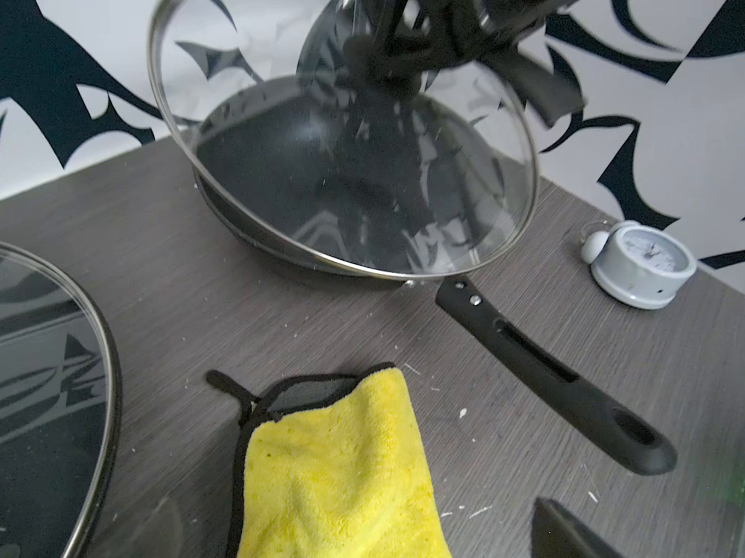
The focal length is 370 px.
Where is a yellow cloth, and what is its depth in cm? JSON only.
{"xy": [335, 499], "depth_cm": 23.6}
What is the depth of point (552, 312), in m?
0.40
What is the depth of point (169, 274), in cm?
37.3
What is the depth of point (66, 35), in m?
0.39
